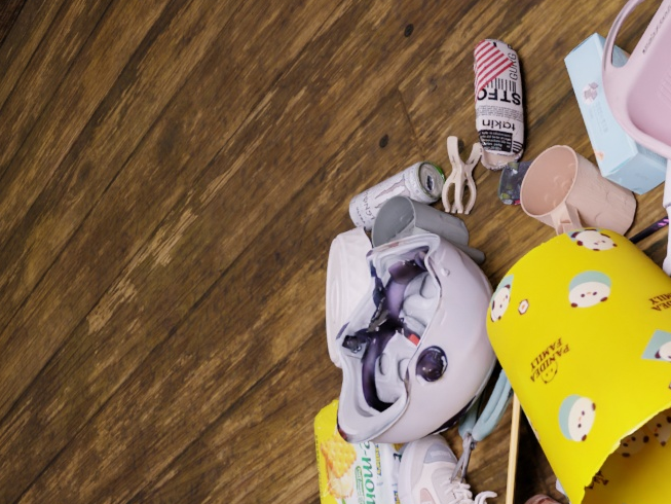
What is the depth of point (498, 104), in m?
1.176
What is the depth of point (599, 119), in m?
1.026
